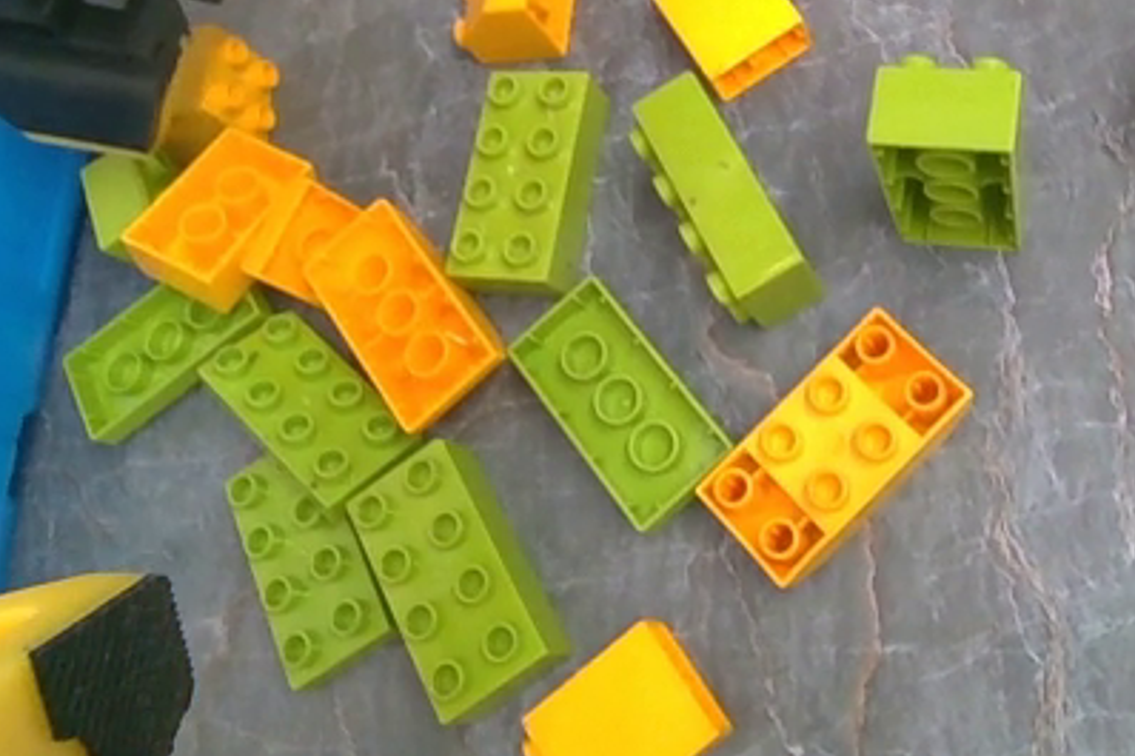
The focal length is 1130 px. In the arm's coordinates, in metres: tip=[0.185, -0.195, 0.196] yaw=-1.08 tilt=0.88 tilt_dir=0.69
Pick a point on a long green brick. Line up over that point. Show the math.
Long green brick: pixel (594, 369)
Where the gripper would land: (930, 665)
Error right in the picture ≈ -0.080 m
Error up in the picture ≈ 0.073 m
Picture right, in the arm's axes = (cos(yaw), sin(yaw)) = (cos(-1.08), sin(-1.08)) = (0.471, -0.882)
Picture up, in the arm's axes = (-sin(yaw), cos(yaw)) = (0.882, 0.471)
Move = error right * picture right + error up * picture up = -0.080 * (0.471, -0.882) + 0.073 * (0.882, 0.471) = (0.027, 0.105) m
Goal = tip + move = (0.185, -0.195) + (0.027, 0.105) = (0.212, -0.090) m
Distance to move = sqrt(0.027^2 + 0.105^2) = 0.108 m
Already lined up (within 0.02 m)? 0.108 >= 0.02, so no
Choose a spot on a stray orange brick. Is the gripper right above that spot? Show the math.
Stray orange brick: pixel (423, 340)
Where the gripper would land: (930, 665)
Error right in the picture ≈ -0.127 m
Error up in the picture ≈ 0.084 m
Picture right, in the arm's axes = (cos(yaw), sin(yaw)) = (cos(-1.08), sin(-1.08)) = (0.471, -0.882)
Picture up, in the arm's axes = (-sin(yaw), cos(yaw)) = (0.882, 0.471)
Move = error right * picture right + error up * picture up = -0.127 * (0.471, -0.882) + 0.084 * (0.882, 0.471) = (0.014, 0.152) m
Goal = tip + move = (0.185, -0.195) + (0.014, 0.152) = (0.199, -0.043) m
Distance to move = sqrt(0.014^2 + 0.152^2) = 0.153 m
Lined up (within 0.02 m)? 0.153 >= 0.02, so no
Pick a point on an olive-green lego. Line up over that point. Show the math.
Olive-green lego: pixel (474, 611)
Where the gripper would land: (930, 665)
Error right in the picture ≈ -0.108 m
Error up in the picture ≈ 0.014 m
Picture right, in the arm's axes = (cos(yaw), sin(yaw)) = (cos(-1.08), sin(-1.08)) = (0.471, -0.882)
Picture up, in the arm's axes = (-sin(yaw), cos(yaw)) = (0.882, 0.471)
Move = error right * picture right + error up * picture up = -0.108 * (0.471, -0.882) + 0.014 * (0.882, 0.471) = (-0.039, 0.102) m
Goal = tip + move = (0.185, -0.195) + (-0.039, 0.102) = (0.146, -0.093) m
Distance to move = sqrt((-0.039)^2 + 0.102^2) = 0.109 m
Already lined up (within 0.02 m)? 0.109 >= 0.02, so no
